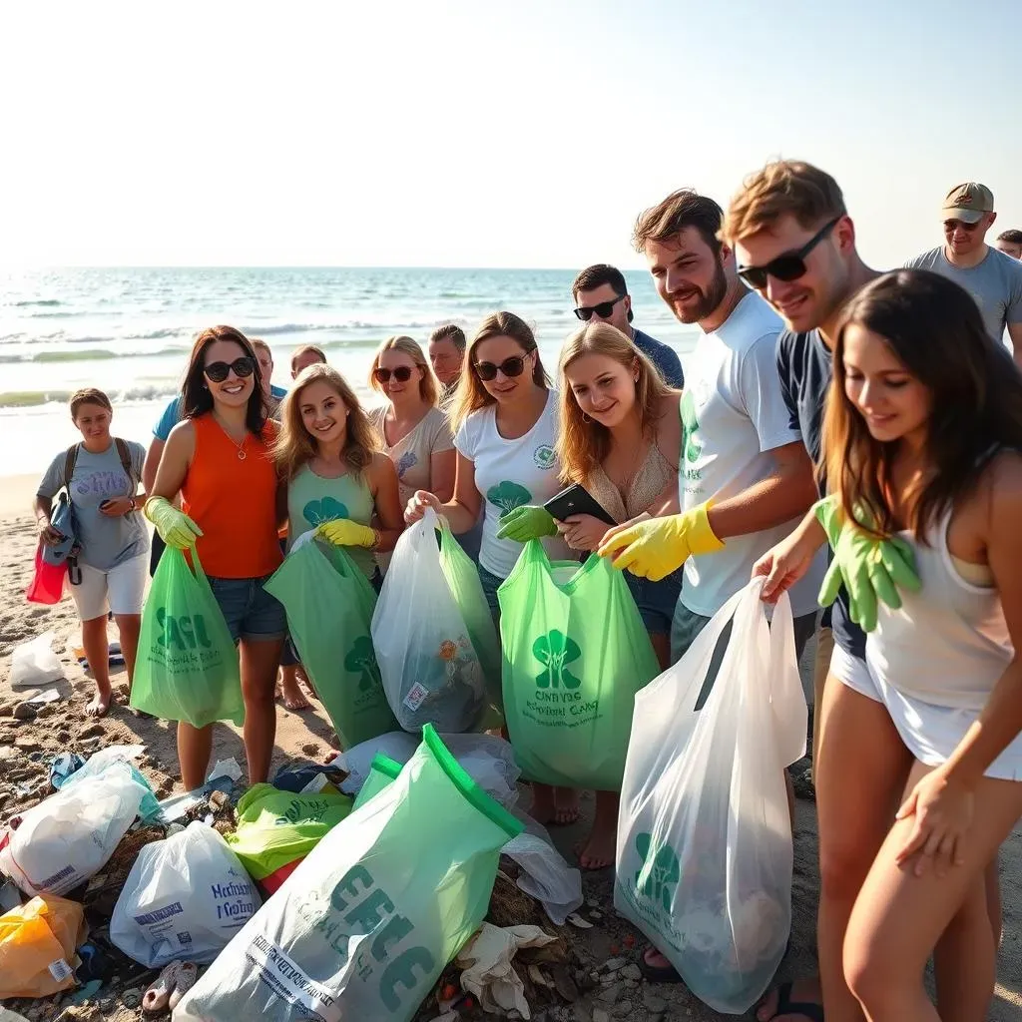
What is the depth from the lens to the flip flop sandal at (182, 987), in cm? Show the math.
Opposite edges: (183, 962), (173, 1009)
Actual size parallel to the image plane: about 11.6 cm
Size in the image = sqrt((183 - 173)^2 + (1009 - 962)^2) = 48 px
Focal length: about 910 px
Distance = focal length * actual size / size in the image = 910 * 11.6 / 48 = 219.9 cm
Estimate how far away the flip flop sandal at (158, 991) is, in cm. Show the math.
Opposite edges: (170, 963), (153, 1014)
Actual size parallel to the image plane: about 12.8 cm
Size in the image = sqrt((170 - 153)^2 + (1014 - 963)^2) = 54 px
Distance = focal length * actual size / size in the image = 910 * 12.8 / 54 = 215.7 cm
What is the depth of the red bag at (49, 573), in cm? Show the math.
Opposite edges: (42, 548), (28, 601)
Actual size parallel to the image plane: about 23.8 cm
Size in the image = sqrt((42 - 28)^2 + (601 - 548)^2) = 55 px
Distance = focal length * actual size / size in the image = 910 * 23.8 / 55 = 393.8 cm
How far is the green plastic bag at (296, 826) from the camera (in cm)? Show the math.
Opposite edges: (249, 874), (335, 789)
Actual size parallel to the image plane: about 34.2 cm
Size in the image = sqrt((335 - 249)^2 + (874 - 789)^2) = 121 px
Distance = focal length * actual size / size in the image = 910 * 34.2 / 121 = 257.2 cm
